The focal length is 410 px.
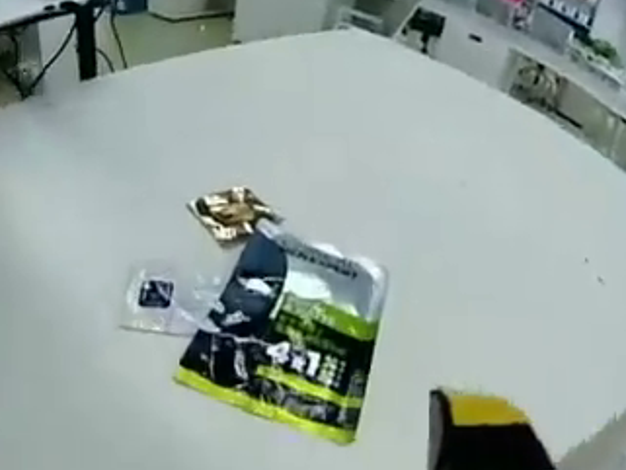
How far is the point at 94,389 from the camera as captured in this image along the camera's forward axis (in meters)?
0.205

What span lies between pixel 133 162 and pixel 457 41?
2147 mm

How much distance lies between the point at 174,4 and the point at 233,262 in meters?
3.640

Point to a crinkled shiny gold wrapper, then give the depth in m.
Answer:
(229,215), 0.349 m

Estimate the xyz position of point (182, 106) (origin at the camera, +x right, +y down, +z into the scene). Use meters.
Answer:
(-0.162, -0.165, 0.484)

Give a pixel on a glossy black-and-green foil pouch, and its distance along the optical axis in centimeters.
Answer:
[285, 334], 27.1 centimeters

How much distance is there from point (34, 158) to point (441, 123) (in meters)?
0.584

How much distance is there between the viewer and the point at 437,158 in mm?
529

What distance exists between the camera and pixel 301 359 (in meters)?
0.260

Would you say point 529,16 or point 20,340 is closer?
point 20,340

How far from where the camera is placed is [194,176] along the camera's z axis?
379 millimetres

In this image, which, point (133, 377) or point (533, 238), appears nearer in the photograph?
point (133, 377)

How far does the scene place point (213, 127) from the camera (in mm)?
458

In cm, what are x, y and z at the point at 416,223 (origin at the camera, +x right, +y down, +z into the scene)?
(10.5, -1.1, 40.6)

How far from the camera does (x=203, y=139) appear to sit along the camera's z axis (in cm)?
43.4

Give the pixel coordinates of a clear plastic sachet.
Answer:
(168,299)

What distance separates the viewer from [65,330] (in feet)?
0.742

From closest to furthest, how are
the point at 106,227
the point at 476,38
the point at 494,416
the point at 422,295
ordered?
1. the point at 494,416
2. the point at 106,227
3. the point at 422,295
4. the point at 476,38

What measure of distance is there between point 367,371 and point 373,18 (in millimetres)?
2546

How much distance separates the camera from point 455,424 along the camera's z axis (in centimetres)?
9.1
